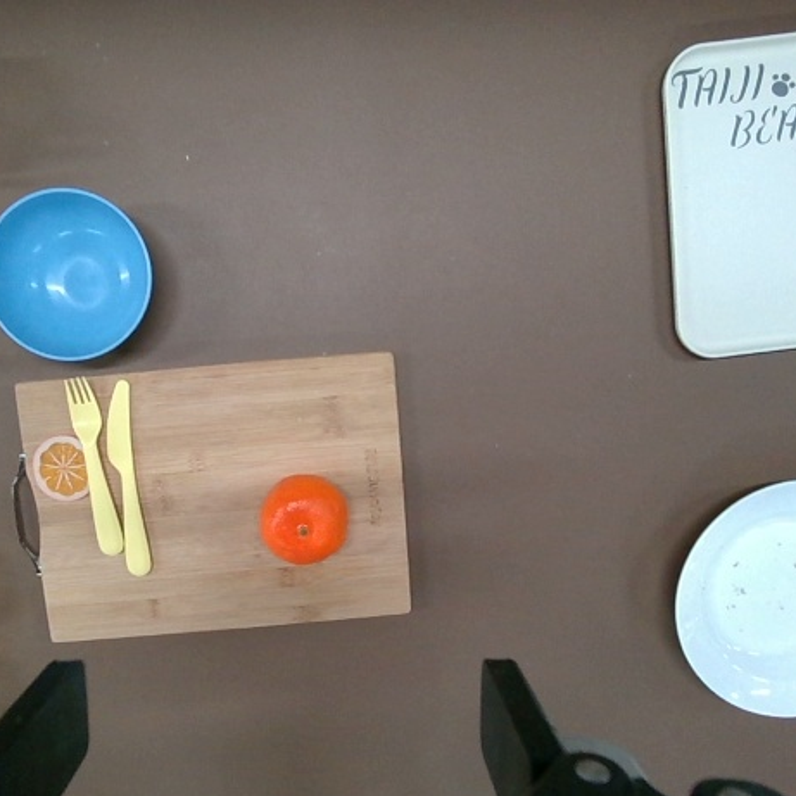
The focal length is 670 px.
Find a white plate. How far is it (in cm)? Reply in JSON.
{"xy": [781, 600], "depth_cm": 61.8}
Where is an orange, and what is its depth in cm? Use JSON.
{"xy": [306, 518], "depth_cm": 53.7}
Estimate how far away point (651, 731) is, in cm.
63.8
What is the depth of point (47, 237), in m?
0.551
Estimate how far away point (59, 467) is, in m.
0.581
